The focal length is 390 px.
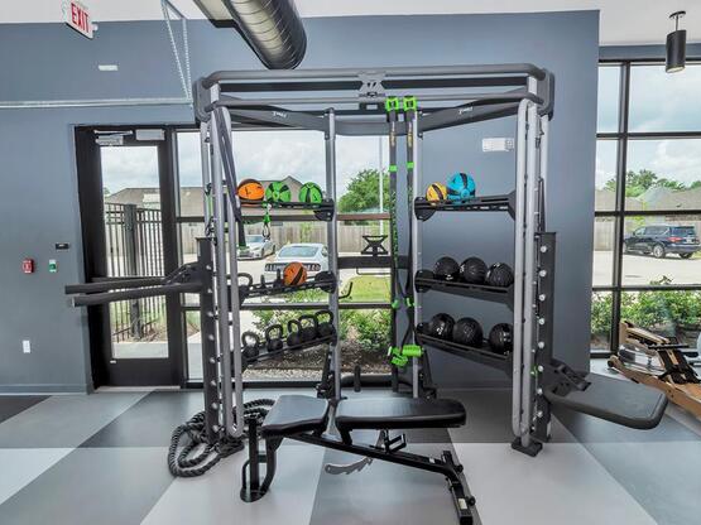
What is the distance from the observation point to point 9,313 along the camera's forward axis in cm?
376

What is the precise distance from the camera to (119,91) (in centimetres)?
357

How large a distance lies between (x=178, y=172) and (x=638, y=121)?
4.75m

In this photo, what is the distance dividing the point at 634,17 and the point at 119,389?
19.3 ft

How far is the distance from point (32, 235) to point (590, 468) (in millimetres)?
4829

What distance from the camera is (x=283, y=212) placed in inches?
147

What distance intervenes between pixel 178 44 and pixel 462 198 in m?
2.83

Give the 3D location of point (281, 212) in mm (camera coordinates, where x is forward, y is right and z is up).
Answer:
(3723, -647, 472)

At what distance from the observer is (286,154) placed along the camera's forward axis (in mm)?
3744

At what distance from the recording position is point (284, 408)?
231 centimetres

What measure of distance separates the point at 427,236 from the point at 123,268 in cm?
294

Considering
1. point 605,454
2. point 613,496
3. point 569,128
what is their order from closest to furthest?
point 613,496
point 605,454
point 569,128

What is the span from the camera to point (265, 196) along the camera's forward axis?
2715 mm

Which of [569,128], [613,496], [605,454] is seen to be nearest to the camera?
[613,496]

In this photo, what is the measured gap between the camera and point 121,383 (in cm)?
394

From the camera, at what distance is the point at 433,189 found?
2.83 meters

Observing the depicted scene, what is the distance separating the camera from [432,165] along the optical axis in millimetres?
3493

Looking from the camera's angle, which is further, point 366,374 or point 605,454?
point 366,374

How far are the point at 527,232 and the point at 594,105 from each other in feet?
5.89

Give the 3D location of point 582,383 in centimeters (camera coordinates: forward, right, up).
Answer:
(236, 145, -75)

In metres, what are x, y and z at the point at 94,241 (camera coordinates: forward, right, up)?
(3.83, -2.42, 0.20)

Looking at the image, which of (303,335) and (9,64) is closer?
(303,335)

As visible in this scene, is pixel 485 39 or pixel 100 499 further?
pixel 485 39
